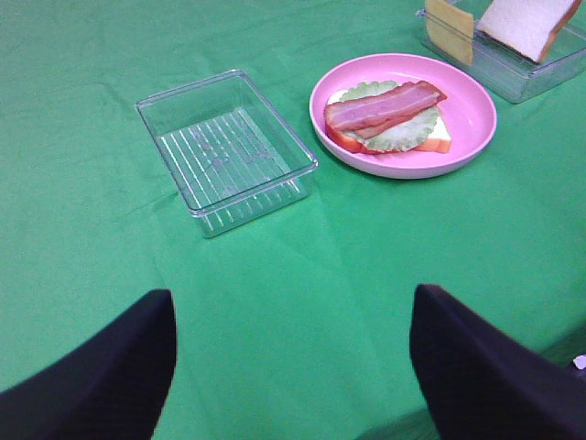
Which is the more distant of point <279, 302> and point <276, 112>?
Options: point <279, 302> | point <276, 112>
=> point <276, 112>
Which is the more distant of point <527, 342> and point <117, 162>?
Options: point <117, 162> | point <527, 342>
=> point <117, 162>
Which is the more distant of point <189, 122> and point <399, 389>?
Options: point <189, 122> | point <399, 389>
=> point <189, 122>
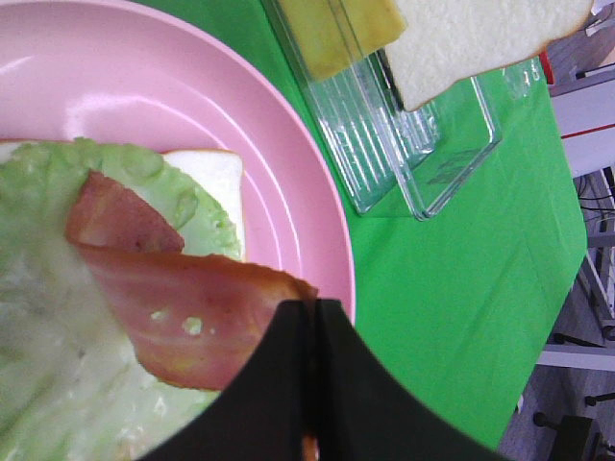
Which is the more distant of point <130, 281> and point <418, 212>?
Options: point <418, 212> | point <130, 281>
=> point <418, 212>
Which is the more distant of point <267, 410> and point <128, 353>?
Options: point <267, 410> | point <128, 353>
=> point <128, 353>
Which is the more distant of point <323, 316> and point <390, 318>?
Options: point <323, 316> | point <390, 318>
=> point <390, 318>
